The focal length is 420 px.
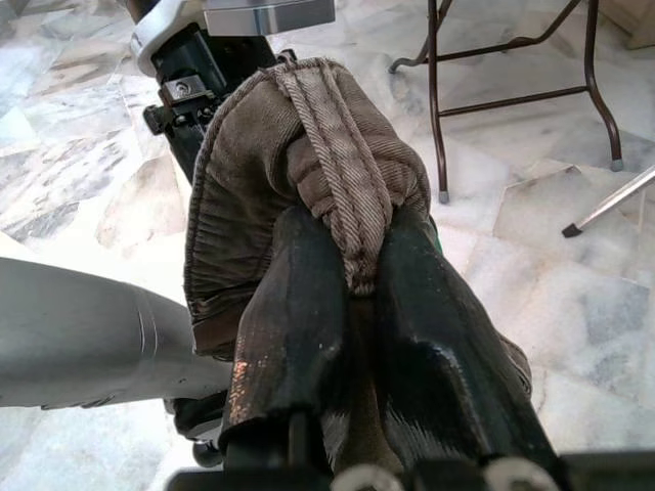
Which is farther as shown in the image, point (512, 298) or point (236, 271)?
point (512, 298)

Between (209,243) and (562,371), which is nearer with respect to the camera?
(209,243)

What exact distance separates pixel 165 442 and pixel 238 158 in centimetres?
87.9

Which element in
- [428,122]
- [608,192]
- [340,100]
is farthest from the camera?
[428,122]

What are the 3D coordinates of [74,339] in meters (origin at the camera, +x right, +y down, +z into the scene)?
(-0.147, 0.057, 0.239)

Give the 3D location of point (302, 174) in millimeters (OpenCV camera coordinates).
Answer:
(-5, -12, 76)

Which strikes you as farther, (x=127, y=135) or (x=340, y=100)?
(x=127, y=135)

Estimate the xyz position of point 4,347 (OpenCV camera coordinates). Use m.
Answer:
(-0.165, 0.054, 0.210)

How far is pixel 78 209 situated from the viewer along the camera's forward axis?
1192 mm

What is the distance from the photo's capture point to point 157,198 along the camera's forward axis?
1.18 m

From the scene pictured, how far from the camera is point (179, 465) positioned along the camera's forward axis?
2.545ft

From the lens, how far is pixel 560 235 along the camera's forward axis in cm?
94.1

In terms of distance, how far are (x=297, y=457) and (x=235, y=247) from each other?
2.62 inches

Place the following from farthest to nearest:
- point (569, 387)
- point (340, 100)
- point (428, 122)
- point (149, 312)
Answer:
point (428, 122) > point (569, 387) > point (149, 312) > point (340, 100)

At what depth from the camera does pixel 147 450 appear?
0.80 metres

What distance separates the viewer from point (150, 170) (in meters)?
1.26

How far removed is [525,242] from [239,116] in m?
0.98

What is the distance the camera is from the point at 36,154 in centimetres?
136.8

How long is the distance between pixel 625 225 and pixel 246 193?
3.603ft

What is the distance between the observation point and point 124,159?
51.22 inches

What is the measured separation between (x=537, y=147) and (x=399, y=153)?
3.871ft

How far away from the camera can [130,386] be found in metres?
0.29

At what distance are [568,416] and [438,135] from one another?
2.167 feet
